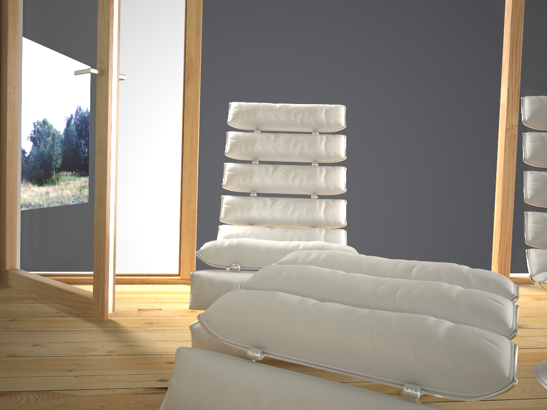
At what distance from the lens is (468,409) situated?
51.1 inches

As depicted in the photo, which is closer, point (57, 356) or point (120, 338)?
point (57, 356)

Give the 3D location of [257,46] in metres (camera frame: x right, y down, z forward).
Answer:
(-0.09, -0.80, 2.62)

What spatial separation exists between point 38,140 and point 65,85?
1.08ft

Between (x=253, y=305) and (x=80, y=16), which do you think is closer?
(x=253, y=305)

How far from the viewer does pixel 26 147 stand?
2290 mm

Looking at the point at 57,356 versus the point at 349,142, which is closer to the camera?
the point at 57,356

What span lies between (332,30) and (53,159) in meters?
1.62

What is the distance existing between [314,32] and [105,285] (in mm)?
1733

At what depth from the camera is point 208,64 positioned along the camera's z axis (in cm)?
259

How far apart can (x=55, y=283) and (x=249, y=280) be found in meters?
1.43

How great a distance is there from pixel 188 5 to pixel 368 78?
3.52ft

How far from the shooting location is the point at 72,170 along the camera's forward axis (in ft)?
6.71

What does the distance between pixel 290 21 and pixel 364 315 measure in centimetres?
215

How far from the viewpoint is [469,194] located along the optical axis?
2.83m

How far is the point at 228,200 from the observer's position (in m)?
2.13

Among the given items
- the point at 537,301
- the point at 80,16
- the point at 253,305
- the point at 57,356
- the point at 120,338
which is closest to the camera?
the point at 253,305

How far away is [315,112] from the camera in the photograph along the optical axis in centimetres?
224

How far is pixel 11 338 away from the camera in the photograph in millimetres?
1716

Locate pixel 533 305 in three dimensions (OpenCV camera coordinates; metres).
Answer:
(1.31, 0.58, 2.39)

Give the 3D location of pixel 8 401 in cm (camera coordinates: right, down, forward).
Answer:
(-70, 56, 126)

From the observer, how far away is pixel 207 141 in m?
2.61

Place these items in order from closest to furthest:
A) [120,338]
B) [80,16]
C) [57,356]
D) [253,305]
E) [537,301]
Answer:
[253,305]
[57,356]
[120,338]
[80,16]
[537,301]
